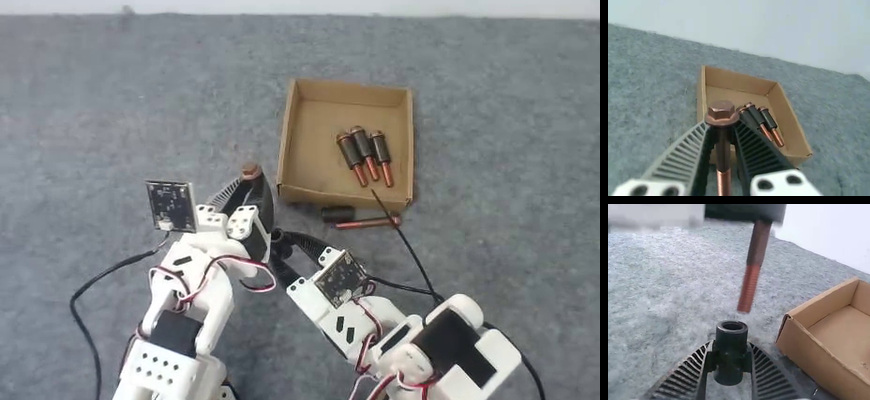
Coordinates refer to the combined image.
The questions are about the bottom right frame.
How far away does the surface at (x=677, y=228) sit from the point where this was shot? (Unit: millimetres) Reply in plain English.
469 millimetres or so.
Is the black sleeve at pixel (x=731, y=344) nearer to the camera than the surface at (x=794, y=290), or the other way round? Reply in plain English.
The black sleeve at pixel (x=731, y=344) is closer to the camera.
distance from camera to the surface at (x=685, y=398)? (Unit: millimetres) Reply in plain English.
78 millimetres from the camera.
